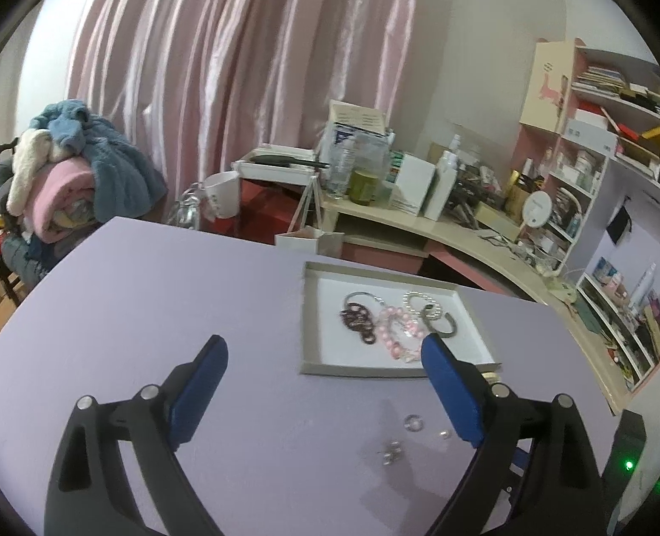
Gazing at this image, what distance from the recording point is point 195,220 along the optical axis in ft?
2.505

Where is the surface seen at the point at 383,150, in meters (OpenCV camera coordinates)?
(0.169, -0.369, 0.752)

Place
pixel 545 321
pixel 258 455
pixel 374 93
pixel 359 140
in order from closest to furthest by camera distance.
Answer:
pixel 258 455
pixel 545 321
pixel 359 140
pixel 374 93

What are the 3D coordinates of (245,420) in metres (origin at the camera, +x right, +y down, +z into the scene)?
(-0.081, 0.148, 0.212)

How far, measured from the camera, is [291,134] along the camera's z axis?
906 millimetres

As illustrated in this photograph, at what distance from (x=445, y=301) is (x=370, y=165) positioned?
0.503 m

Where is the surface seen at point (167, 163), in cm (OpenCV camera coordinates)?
(-69.9, -45.4, 90.1)

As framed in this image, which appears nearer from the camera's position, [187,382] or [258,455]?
[187,382]

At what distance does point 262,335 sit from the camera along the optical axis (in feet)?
0.999

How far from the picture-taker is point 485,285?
741 millimetres

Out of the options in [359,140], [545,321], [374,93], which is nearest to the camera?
[545,321]

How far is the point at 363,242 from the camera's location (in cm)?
80.8

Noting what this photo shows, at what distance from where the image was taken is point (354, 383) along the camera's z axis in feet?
0.911

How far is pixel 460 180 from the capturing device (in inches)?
37.64

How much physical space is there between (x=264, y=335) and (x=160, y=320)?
139 millimetres

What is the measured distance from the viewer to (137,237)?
395 mm

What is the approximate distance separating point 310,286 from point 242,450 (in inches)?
10.15

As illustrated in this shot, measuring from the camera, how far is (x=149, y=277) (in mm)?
327

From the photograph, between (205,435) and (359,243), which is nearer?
(205,435)

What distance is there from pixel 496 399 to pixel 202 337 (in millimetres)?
300

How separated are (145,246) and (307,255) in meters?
0.302

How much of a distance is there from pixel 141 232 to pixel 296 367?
0.399 meters

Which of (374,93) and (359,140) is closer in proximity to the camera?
(359,140)
